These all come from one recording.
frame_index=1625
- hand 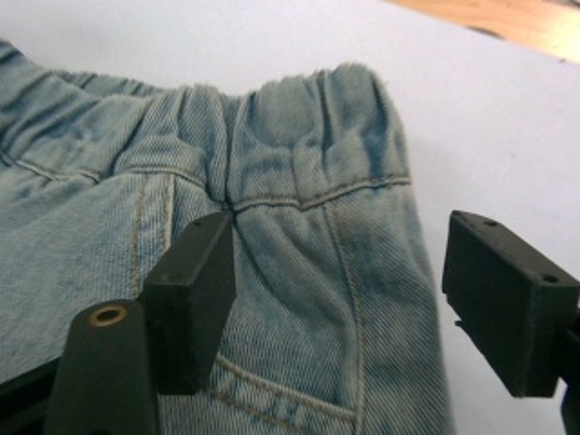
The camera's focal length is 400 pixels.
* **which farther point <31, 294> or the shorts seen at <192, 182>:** The shorts seen at <192, 182>.
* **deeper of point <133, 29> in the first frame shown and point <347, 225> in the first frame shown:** Point <133, 29> in the first frame shown.
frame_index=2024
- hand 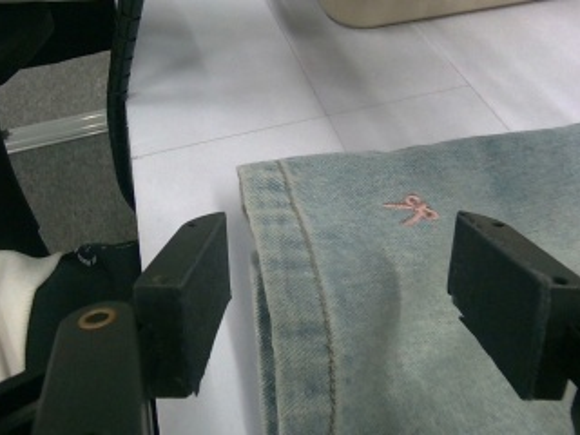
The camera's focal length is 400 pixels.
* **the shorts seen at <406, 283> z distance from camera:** 16 cm.
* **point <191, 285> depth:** 7 cm.
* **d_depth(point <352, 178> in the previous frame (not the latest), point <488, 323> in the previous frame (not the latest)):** 6 cm.
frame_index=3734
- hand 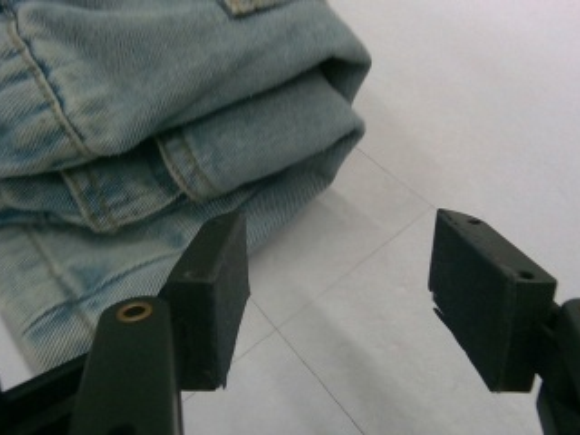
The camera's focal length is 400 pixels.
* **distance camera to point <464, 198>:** 19 cm.
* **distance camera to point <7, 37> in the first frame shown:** 26 cm.
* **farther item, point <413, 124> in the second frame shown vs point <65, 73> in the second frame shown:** Point <65, 73> in the second frame shown.
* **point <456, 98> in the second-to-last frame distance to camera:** 23 cm.
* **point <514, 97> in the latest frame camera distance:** 23 cm.
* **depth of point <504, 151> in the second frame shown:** 18 cm.
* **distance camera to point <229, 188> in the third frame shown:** 16 cm.
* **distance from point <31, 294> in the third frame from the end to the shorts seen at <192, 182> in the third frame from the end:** 7 cm.
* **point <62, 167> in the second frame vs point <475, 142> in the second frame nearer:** Point <475, 142> in the second frame.
